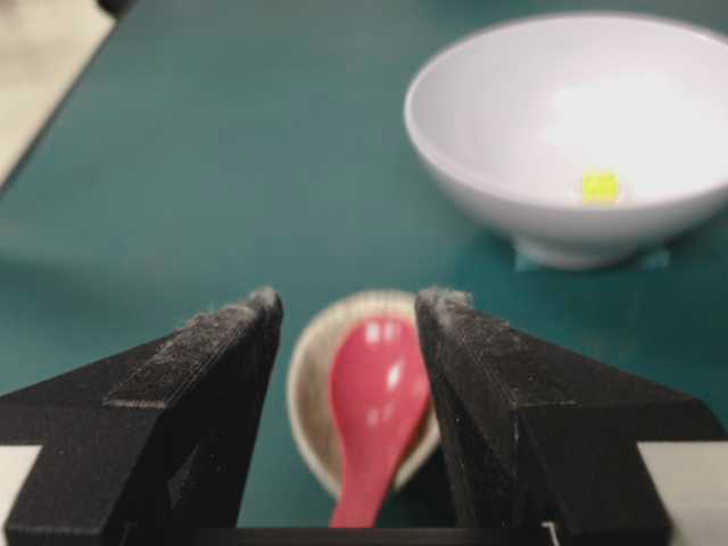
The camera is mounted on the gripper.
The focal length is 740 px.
<question>Distance from camera to the bowl at (499, 138): does it exceed 20 inches?</question>
<answer>No</answer>
<question>How far does point (586, 113) lie from the point of view of this shot?</question>
<answer>14.6 inches</answer>
<question>Does the camera see point (402, 295) from a shorter distance than the spoon at (375, 411)?</question>
<answer>No</answer>
<question>I'm trying to figure out if point (406, 249) or point (360, 333) is closer to the camera. Which?</question>
<answer>Point (360, 333)</answer>
<question>Which is farther out, point (485, 145) or point (146, 83)?</question>
<answer>Point (146, 83)</answer>
<question>What's the depth to point (349, 365)?</question>
<answer>11.0 inches</answer>
<question>How long would a straight line from the spoon at (375, 411) to point (485, 145) be?</question>
<answer>6.4 inches</answer>
<question>Measure the straight-line distance from point (402, 295) to the bowl at (499, 138).</question>
<answer>3.8 inches</answer>
